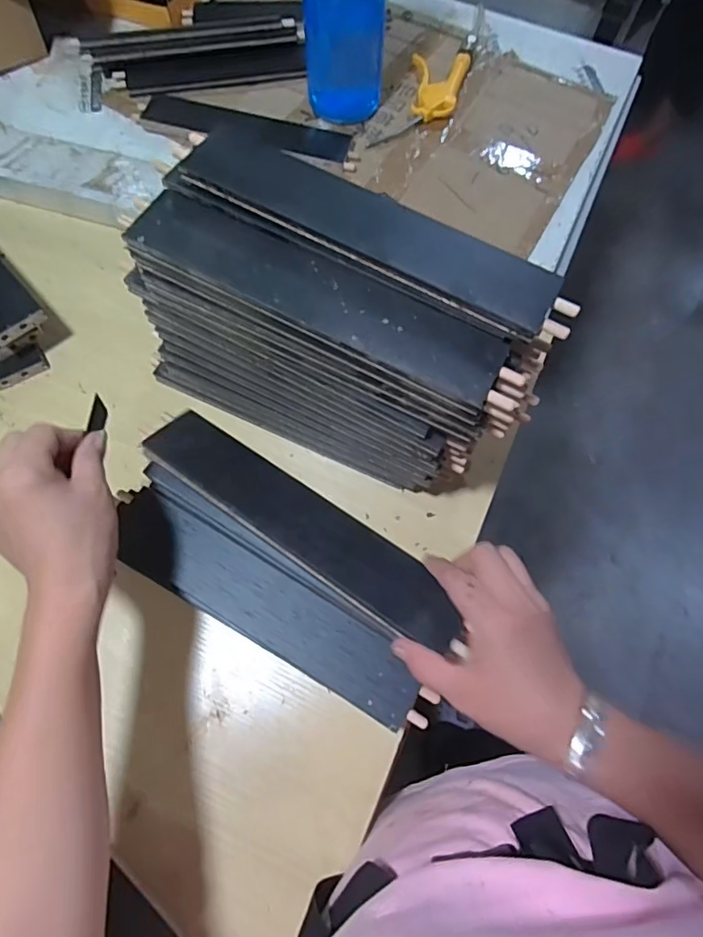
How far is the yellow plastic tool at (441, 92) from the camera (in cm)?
74.3
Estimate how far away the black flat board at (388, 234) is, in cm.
37.6
